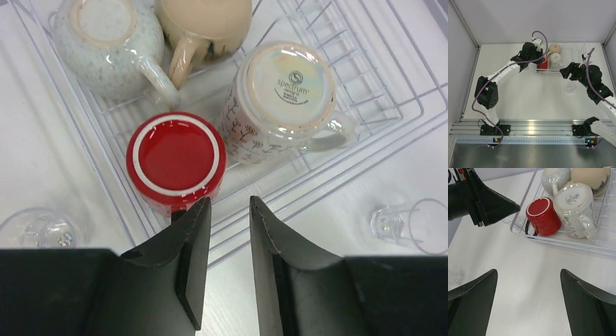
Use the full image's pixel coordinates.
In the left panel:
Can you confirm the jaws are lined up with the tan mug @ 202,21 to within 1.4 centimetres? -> No.
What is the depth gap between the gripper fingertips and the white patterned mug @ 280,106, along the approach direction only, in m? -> 0.093 metres.
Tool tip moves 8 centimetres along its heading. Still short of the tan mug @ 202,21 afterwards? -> Yes.
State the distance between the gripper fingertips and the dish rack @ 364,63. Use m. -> 0.375 metres.
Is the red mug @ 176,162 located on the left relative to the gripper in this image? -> Yes.
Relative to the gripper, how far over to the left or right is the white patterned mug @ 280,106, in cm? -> 3.9 centimetres right.
